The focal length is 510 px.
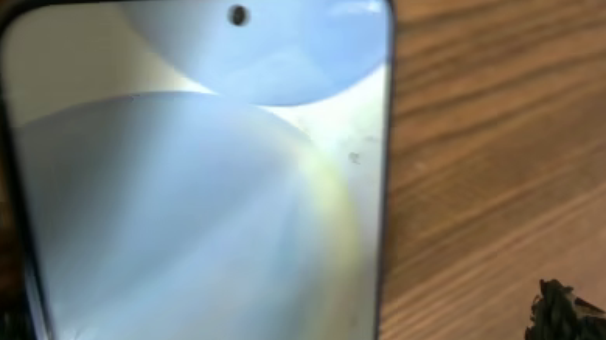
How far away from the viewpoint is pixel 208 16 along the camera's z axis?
87mm

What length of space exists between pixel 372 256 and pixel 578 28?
0.089 metres

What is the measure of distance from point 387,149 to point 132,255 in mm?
62

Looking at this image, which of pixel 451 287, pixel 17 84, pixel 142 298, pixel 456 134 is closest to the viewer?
pixel 17 84

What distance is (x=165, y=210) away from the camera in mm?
95

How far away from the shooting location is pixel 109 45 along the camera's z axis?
3.18 inches

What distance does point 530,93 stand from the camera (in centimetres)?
14.2

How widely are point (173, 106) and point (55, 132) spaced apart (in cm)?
2.0

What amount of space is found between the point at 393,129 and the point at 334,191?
0.023 meters

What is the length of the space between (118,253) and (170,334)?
22 mm

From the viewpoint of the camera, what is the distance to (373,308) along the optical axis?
0.137 m

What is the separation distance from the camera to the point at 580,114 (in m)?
0.156

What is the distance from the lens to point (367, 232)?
124mm

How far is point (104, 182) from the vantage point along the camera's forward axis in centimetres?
8.7

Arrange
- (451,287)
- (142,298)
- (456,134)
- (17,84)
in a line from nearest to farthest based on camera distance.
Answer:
1. (17,84)
2. (142,298)
3. (456,134)
4. (451,287)

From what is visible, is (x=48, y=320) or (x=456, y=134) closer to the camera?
(x=48, y=320)

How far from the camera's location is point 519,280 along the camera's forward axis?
17.1 centimetres

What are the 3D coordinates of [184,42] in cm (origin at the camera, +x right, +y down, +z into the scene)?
(-2.1, -2.2, 8.6)

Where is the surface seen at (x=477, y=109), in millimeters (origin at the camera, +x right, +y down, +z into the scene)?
(47, -16, 134)

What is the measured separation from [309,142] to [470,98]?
0.167 ft

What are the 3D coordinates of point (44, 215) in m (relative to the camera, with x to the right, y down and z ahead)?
(-0.043, 0.007, 0.085)

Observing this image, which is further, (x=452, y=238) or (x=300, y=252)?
(x=452, y=238)
